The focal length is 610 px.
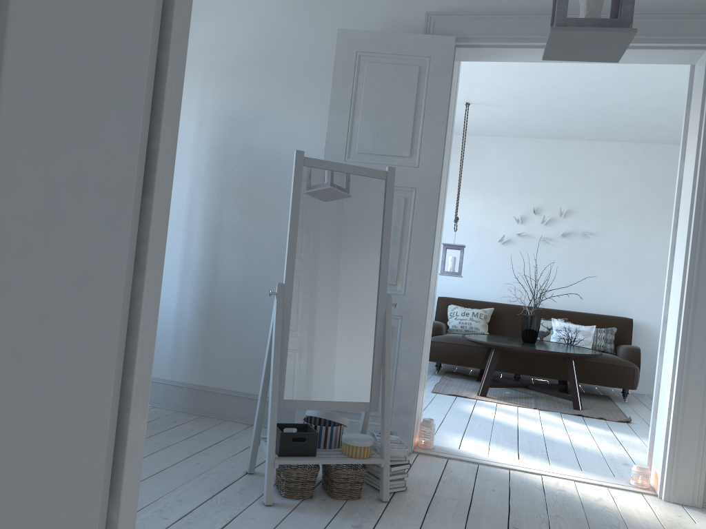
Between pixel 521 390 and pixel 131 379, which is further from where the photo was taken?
pixel 521 390

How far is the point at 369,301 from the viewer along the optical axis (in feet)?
9.21

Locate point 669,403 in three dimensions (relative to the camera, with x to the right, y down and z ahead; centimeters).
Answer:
(162, 65, 313)

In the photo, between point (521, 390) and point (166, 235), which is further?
point (521, 390)

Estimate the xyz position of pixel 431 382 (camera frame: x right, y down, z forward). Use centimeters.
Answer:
(77, 105, 602)

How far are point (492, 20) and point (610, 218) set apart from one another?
425cm

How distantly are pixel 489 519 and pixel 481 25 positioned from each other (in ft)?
8.38

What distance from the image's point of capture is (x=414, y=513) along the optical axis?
2.56 metres

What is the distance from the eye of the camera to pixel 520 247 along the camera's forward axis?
283 inches

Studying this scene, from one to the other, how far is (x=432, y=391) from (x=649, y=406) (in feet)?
7.44

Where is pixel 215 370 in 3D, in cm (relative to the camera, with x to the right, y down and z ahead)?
(-86, 59, 381)

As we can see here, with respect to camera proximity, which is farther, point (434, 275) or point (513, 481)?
point (434, 275)

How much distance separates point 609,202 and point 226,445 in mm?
5468

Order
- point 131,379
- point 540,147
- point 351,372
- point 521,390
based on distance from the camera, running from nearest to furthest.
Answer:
1. point 131,379
2. point 351,372
3. point 521,390
4. point 540,147

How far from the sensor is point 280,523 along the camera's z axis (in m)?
2.32

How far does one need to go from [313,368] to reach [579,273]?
516 centimetres

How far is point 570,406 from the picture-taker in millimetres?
5501

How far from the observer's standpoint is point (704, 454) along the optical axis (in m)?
3.04

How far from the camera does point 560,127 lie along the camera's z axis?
6624mm

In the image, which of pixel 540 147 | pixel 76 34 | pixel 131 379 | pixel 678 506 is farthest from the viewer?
pixel 540 147

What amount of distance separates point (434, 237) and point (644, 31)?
1521 mm

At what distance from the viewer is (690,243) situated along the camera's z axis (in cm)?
311

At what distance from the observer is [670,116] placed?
585 centimetres
